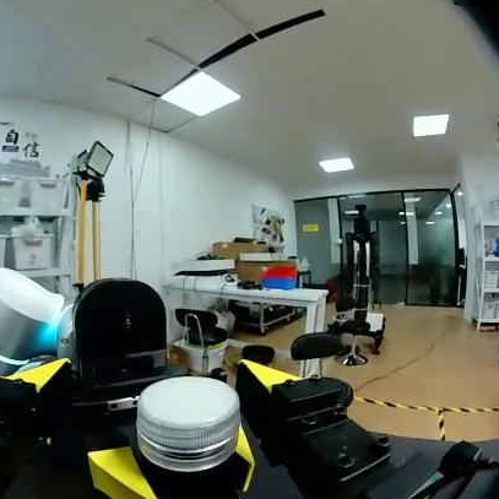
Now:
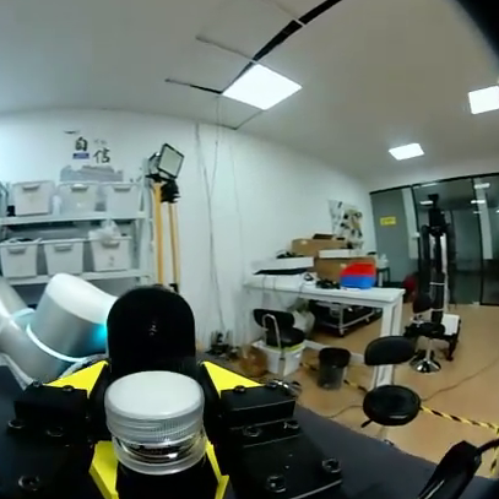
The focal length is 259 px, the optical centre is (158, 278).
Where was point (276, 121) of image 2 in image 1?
[209, 128]
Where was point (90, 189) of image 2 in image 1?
[16, 183]
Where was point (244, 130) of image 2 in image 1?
[176, 134]
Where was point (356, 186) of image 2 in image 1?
[280, 194]
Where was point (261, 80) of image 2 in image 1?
[202, 87]
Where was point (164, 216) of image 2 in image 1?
[88, 214]
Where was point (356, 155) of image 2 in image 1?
[284, 165]
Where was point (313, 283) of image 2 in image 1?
[234, 284]
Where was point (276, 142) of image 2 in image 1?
[205, 148]
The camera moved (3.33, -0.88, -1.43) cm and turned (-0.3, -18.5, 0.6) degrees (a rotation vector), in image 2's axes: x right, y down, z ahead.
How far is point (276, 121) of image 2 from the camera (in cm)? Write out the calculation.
Match in image 1: (209, 128)
Lens distortion: too large to triangulate
Depth ≈ 223.1 cm
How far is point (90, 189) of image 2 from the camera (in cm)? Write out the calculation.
Match in image 1: (16, 183)
Lens distortion: too large to triangulate
Depth ≈ 170.6 cm
